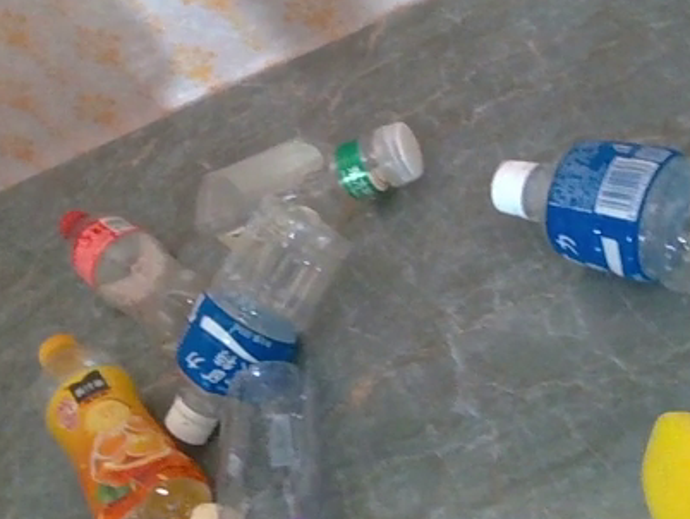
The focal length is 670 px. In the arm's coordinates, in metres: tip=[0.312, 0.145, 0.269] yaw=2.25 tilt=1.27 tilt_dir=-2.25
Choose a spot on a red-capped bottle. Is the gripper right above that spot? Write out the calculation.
Red-capped bottle: at (119, 256)
Going straight down, the gripper lands: below the picture
Offset right in the picture ≈ -0.300 m
Offset up in the picture ≈ 0.278 m
Picture right, in the arm's axes = (cos(yaw), sin(yaw)) = (cos(2.25), sin(2.25)) = (-0.628, 0.778)
Picture up, in the arm's axes = (-sin(yaw), cos(yaw)) = (-0.778, -0.628)
Move = offset right * picture right + offset up * picture up = -0.300 * (-0.628, 0.778) + 0.278 * (-0.778, -0.628) = (-0.028, -0.408) m
Target = tip + move = (0.312, 0.145) + (-0.028, -0.408) = (0.284, -0.263) m
Length of the move = sqrt((-0.028)^2 + (-0.408)^2) = 0.409 m
Lined up (within 0.02 m)? 0.409 >= 0.02, so no
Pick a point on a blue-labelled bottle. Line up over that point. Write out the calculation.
Blue-labelled bottle: at (661, 215)
Going straight down, the gripper lands: below the picture
Offset right in the picture ≈ 0.057 m
Offset up in the picture ≈ 0.155 m
Picture right, in the arm's axes = (cos(yaw), sin(yaw)) = (cos(2.25), sin(2.25)) = (-0.628, 0.778)
Picture up, in the arm's axes = (-sin(yaw), cos(yaw)) = (-0.778, -0.628)
Move = offset right * picture right + offset up * picture up = 0.057 * (-0.628, 0.778) + 0.155 * (-0.778, -0.628) = (-0.156, -0.053) m
Target = tip + move = (0.312, 0.145) + (-0.156, -0.053) = (0.156, 0.092) m
Length of the move = sqrt((-0.156)^2 + (-0.053)^2) = 0.165 m
Lined up to begin with (within 0.02 m)? 0.165 >= 0.02, so no
